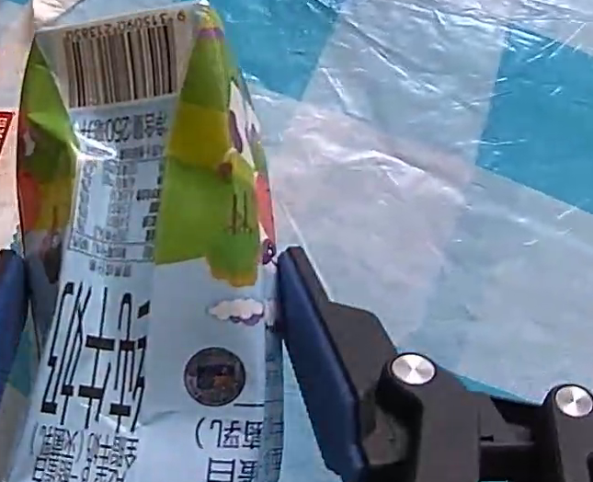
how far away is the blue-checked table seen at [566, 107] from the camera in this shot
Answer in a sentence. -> I'd estimate 16.5cm.
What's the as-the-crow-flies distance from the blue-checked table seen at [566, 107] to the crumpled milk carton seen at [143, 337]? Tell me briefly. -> Approximately 14.4cm.
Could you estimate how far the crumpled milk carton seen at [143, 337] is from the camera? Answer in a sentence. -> It's 10.0cm away.
